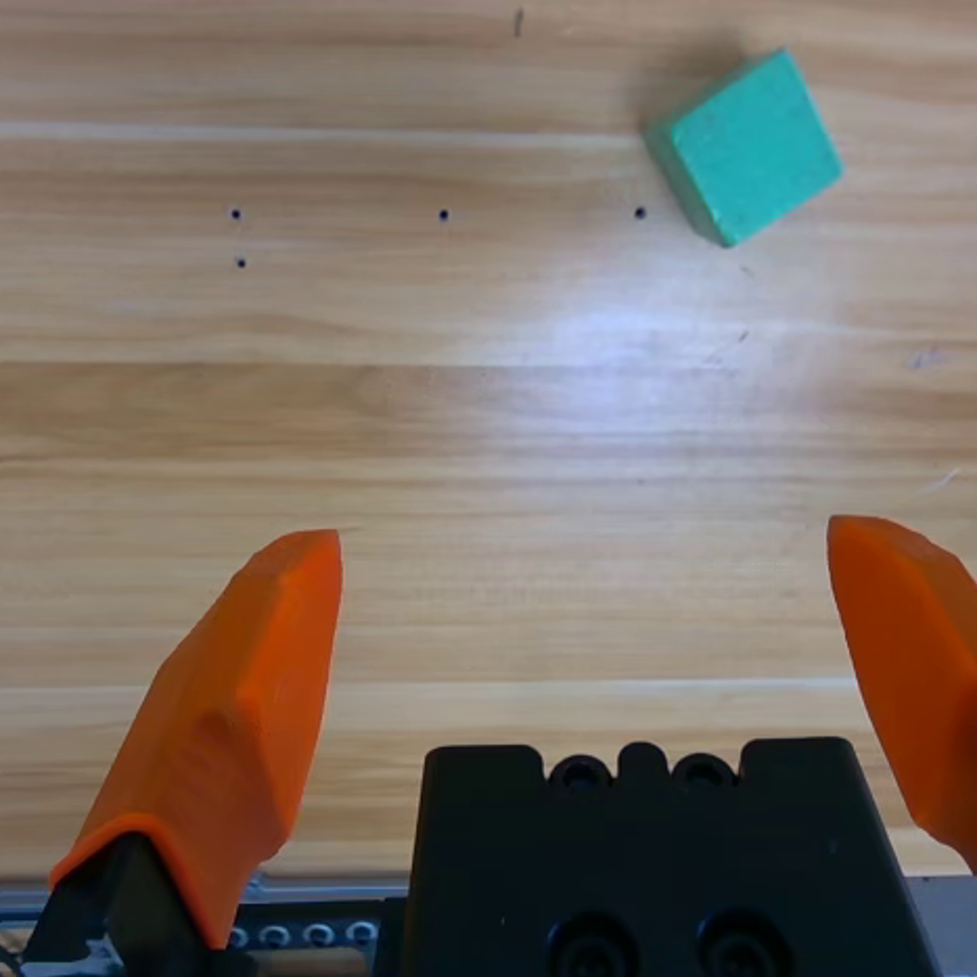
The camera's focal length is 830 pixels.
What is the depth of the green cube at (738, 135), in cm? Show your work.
Physical size: about 4.2 cm
Endpoints: (708, 88), (787, 212)
Size in pixels = sqrt((787 - 708)^2 + (212 - 88)^2) = 147 px
Distance = focal length * physical size / size in pixels = 830 * 4.2 / 147 = 23.7 cm
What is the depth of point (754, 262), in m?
0.290
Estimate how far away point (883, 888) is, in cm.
6.5
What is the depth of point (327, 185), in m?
0.272
